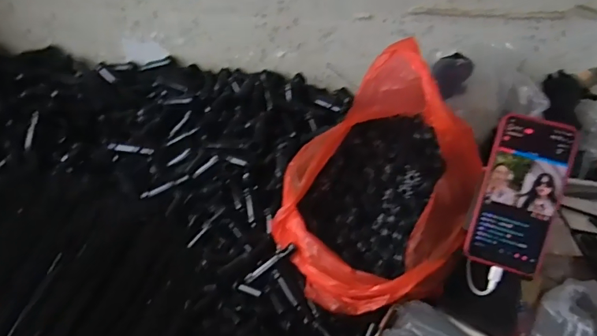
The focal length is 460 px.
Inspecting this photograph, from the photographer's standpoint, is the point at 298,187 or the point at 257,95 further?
the point at 257,95

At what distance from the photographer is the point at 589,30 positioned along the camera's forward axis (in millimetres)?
755

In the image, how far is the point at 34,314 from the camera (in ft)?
1.46

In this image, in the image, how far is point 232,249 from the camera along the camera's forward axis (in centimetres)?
55.9

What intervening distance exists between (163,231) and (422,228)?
31.0cm

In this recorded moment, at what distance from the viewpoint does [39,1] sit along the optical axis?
0.71 metres

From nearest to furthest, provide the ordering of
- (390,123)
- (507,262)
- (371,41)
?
(507,262), (390,123), (371,41)

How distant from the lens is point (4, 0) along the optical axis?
0.71 meters

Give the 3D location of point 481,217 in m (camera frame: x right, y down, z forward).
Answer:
(0.199, 0.054, 0.504)

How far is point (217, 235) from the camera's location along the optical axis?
568 mm

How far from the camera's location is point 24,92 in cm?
69.5

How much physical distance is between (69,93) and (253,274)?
0.44 meters

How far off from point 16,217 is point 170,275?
0.20 meters

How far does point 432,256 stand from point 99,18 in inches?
24.12

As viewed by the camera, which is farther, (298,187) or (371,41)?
(371,41)

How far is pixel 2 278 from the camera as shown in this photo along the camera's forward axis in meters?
0.47

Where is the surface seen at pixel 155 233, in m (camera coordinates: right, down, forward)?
(-0.175, 0.080, 0.566)

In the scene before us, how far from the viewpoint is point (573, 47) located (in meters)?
0.77

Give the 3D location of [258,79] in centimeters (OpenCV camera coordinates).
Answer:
(-6.5, -14.2, 74.7)

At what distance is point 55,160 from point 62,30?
226 millimetres

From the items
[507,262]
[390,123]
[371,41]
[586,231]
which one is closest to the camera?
[507,262]

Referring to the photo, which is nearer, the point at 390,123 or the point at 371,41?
the point at 390,123

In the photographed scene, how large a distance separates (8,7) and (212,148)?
40.3 centimetres
